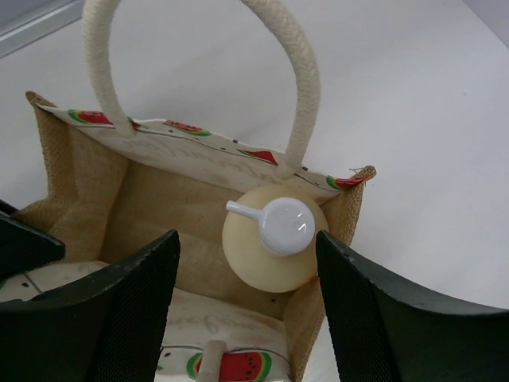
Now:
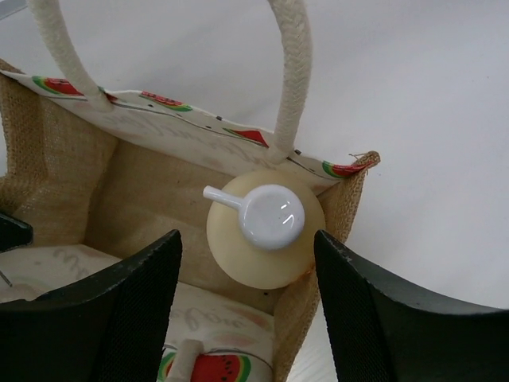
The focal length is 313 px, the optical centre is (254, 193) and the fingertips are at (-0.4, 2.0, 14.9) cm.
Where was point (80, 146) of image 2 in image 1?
[101, 168]
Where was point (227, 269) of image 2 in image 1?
[244, 276]
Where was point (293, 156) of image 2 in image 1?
[300, 172]
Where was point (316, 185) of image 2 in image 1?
[318, 197]
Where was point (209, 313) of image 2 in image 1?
[225, 318]
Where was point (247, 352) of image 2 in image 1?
[266, 349]
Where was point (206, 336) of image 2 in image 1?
[227, 337]
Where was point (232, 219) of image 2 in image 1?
[249, 229]
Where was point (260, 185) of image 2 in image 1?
[275, 198]
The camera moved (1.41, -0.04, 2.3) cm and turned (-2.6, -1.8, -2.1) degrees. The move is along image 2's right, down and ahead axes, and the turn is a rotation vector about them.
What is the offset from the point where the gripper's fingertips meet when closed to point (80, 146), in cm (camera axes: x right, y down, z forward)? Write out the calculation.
Match in image 1: (101, 168)
Lens distortion: small
Corrected for the turn = (101, 168) rotated by (2.6, 1.8, 2.1) degrees = (114, 149)
Shift in x = 114 - 80 = 34 px
Pixels from centre = 114 - 254 = -140 px
Depth = (focal length × move right - pixels from centre × move ahead) / shift = (313 × 1.41 - (-140) × 2.3) / 34 = (441.33 - (-322)) / 34 = 763.33 / 34 = 22.5 cm
Right of the camera ≈ -12.7 cm
Down from the camera ≈ -3.5 cm
Offset = (right, down, depth) - fingertips = (-12.7, -3.5, 22.5) - (-0.4, 2.0, 14.9) = (-12.3, -5.5, 7.6) cm
If I closed now, would that point be between the fingertips? no
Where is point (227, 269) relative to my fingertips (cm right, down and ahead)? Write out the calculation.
Match in image 1: (244, 276)
Lens distortion: small
Corrected for the turn = (244, 276) rotated by (2.6, 1.8, 2.1) degrees = (251, 261)
Shift in x = 251 - 227 = 24 px
Pixels from centre = 251 - 254 = -3 px
Depth = (focal length × move right - pixels from centre × move ahead) / shift = (313 × 1.41 - (-3) × 2.3) / 24 = (441.33 - (-6.9)) / 24 = 448.23 / 24 = 18.7 cm
Right of the camera = (x - centre x) × depth / focal length = (227 - 254) × 18.7 / 313 = -1.6 cm
Down from the camera = (y - centre y) × depth / focal length = (269 - 193) × 18.7 / 313 = 4.5 cm
Offset = (right, down, depth) - fingertips = (-1.6, 4.5, 18.7) - (-0.4, 2.0, 14.9) = (-1.2, 2.5, 3.8) cm
If I closed now, would that point be between the fingertips? no
